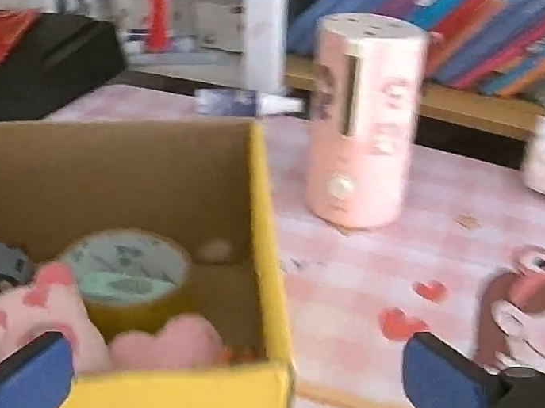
<question>Which side of the image has the tape roll at x=128, y=274 in it, right or left?</question>
<answer>left</answer>
<question>Sliding the pink canister at x=366, y=116 straight sideways out of the frame, which way is the shorter trip, left or right?</question>
<answer>right</answer>
<question>Is the pink canister at x=366, y=116 the wrong answer to 'which is more to the left in this image, the pink canister at x=366, y=116 or the tape roll at x=128, y=274?'</question>
<answer>yes</answer>
<question>With y growing downward, would a filter keeping objects whose y is smaller than the y of the tape roll at x=128, y=274 keep the pink canister at x=366, y=116?</question>
<answer>yes</answer>
